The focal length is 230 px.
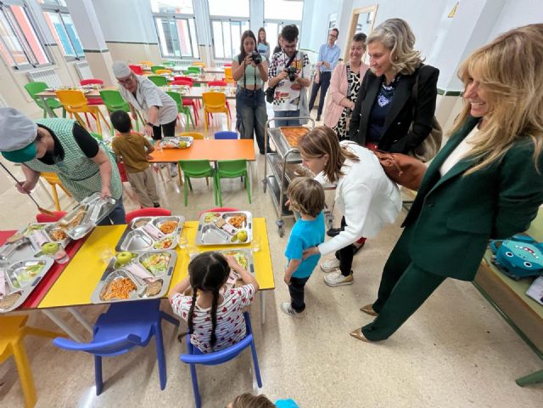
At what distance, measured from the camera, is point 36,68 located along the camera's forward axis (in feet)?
20.0

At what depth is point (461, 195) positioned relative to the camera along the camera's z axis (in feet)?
3.10

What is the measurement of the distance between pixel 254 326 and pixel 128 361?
93 centimetres

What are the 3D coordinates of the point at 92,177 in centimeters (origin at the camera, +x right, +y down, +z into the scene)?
(-142, -21, 186)

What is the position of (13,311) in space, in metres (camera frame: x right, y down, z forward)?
(-1.33, 0.55, 1.20)

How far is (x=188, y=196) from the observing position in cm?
338

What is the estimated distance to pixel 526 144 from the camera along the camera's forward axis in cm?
78

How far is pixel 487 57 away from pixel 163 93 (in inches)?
138

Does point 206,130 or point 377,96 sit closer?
point 377,96

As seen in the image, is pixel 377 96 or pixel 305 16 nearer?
pixel 377 96

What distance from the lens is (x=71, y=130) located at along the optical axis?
1.59 metres

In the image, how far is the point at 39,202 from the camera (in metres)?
3.20

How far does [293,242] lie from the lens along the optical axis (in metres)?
1.45

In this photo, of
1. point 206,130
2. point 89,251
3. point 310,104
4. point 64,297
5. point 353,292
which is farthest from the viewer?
point 310,104

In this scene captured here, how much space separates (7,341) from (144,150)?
1871 millimetres

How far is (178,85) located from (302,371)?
5.91 m

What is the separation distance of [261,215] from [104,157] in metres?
1.78

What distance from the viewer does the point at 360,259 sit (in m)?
2.48

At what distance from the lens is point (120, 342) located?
1.14 m

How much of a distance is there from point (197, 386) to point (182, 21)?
11710 millimetres

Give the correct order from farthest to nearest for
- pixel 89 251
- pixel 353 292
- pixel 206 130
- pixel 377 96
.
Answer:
pixel 206 130, pixel 353 292, pixel 377 96, pixel 89 251

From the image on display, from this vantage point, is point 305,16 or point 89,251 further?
point 305,16

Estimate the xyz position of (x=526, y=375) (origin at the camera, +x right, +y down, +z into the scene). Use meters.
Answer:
(1.84, 1.23, 1.68)
